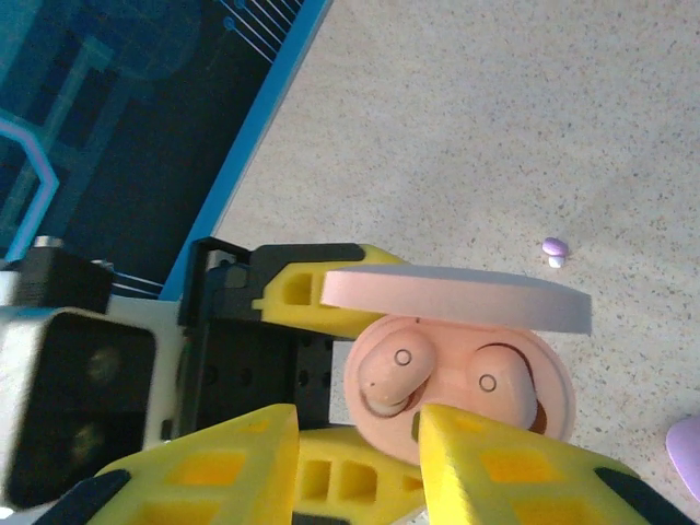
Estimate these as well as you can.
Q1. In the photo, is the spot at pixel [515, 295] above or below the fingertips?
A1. In the photo, the spot at pixel [515, 295] is above the fingertips.

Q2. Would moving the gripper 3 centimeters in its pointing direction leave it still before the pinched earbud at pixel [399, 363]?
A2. no

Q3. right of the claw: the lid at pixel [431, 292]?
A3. yes

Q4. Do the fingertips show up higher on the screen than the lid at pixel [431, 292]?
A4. No.

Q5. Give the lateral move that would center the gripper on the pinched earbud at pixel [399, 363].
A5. 0.4 inches to the right, approximately.

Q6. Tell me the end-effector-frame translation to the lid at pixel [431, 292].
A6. Move 0.6 inches to the right, 1.2 inches up and 0.2 inches forward.

